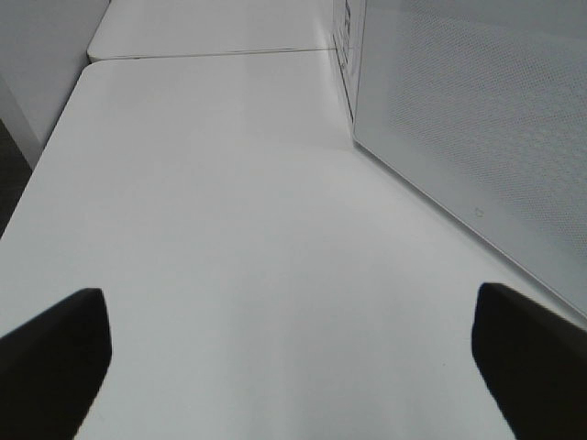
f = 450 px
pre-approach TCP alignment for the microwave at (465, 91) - Right by 14.3 cm; up by 2.4 cm.
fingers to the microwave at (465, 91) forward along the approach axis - 26.9 cm.
